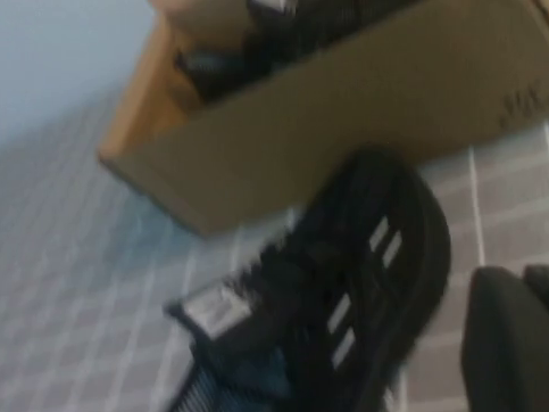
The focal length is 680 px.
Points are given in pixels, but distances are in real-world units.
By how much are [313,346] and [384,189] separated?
0.111m

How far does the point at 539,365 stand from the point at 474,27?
0.322 metres

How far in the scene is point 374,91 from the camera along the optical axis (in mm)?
419

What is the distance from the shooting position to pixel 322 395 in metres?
0.357

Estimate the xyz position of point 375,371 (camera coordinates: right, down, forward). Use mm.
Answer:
(51, 84, 354)

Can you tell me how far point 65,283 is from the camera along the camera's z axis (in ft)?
2.202

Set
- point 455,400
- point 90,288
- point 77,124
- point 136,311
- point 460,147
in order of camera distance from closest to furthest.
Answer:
point 455,400 < point 460,147 < point 136,311 < point 90,288 < point 77,124

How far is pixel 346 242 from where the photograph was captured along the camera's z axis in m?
0.414

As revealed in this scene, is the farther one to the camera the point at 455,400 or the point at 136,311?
the point at 136,311

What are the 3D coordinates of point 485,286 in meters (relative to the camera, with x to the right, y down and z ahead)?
(0.034, 0.013, 0.111)

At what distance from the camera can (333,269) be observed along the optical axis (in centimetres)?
39.9

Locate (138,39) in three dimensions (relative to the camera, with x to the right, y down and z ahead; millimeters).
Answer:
(-178, -218, 885)

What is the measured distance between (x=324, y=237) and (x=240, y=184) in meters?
0.106

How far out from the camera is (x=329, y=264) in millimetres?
399

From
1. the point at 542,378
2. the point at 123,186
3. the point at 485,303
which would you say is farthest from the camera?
the point at 123,186

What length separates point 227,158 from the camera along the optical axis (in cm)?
48.4

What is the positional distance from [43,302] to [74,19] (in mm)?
385

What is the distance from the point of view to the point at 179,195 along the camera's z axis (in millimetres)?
526

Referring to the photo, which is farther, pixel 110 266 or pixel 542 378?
pixel 110 266

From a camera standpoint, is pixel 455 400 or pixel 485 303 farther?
pixel 455 400

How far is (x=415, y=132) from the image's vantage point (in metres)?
0.444

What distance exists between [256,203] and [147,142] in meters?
0.099

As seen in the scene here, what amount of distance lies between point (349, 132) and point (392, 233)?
80 millimetres
